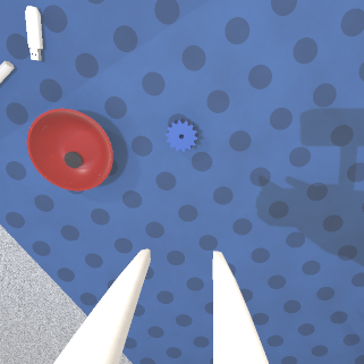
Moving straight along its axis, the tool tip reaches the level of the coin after 21.9 centimeters.
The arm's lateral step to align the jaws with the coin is 15.7 centimeters to the left.
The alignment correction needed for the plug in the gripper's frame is 17.2 centimeters to the left and 10.5 centimeters up.
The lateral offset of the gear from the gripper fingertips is 2.3 centimeters to the left.
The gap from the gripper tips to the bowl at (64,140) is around 27.9 centimeters.
